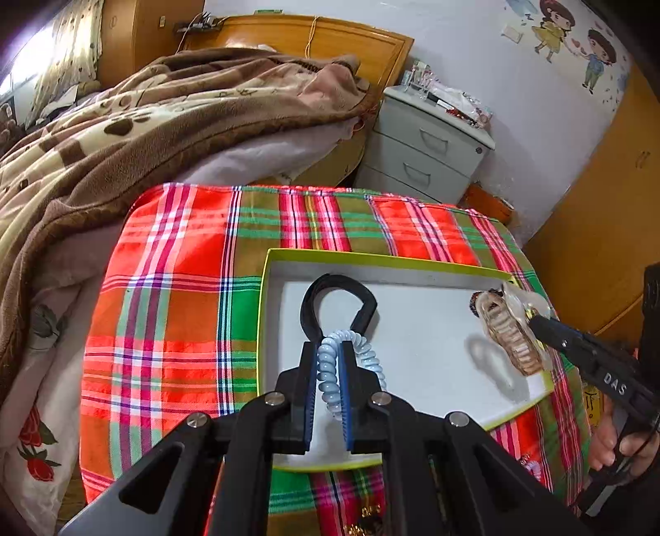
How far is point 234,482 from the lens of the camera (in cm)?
4.3

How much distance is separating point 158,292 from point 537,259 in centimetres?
155.6

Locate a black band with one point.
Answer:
[342,291]

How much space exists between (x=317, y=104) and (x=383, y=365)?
0.626 m

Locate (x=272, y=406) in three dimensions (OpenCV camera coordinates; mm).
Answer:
(-17, 39, 72)

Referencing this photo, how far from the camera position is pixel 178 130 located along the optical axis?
30.3cm

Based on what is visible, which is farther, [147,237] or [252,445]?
[147,237]

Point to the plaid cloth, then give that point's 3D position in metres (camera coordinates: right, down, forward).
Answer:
(173,289), at (-0.122, 0.005, 0.176)

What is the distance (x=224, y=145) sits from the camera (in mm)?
350

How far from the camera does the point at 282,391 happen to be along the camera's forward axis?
0.084 meters

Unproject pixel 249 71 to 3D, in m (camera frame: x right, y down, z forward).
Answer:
(-0.285, -0.781, 0.661)

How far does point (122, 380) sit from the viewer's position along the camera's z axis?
0.127m

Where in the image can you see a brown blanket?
[124,136]

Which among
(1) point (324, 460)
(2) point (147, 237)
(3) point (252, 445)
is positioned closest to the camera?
(3) point (252, 445)

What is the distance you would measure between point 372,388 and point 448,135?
855 mm

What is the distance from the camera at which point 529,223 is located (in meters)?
1.058

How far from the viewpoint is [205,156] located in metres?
0.333

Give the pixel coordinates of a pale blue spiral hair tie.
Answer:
[330, 371]

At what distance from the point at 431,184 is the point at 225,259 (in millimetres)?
821

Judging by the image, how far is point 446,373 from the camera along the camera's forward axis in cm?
19.1
